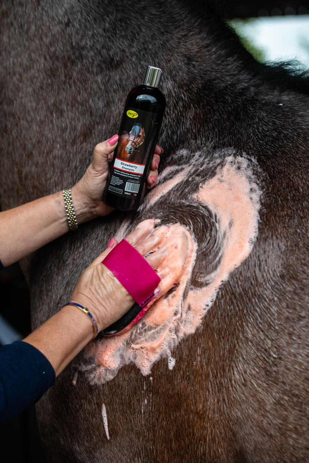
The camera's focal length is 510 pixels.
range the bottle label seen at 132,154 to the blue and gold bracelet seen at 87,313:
9.5 inches.
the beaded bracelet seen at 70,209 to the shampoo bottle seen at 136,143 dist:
7.1 inches.
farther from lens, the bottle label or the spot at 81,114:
The spot at 81,114.
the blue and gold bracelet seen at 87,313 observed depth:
28.2 inches.
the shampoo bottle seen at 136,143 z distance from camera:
29.2 inches.
